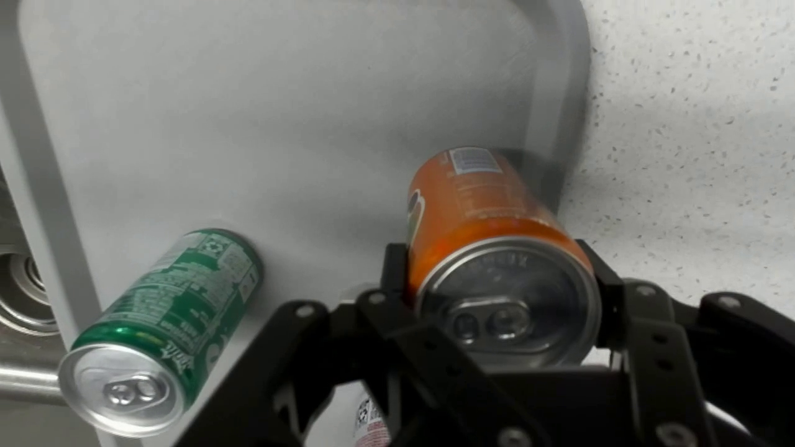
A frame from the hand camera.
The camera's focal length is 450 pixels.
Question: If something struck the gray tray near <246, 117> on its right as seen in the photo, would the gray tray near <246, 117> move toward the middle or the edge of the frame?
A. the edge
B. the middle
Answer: A

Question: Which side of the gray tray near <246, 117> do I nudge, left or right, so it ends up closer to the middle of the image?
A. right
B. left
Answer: B

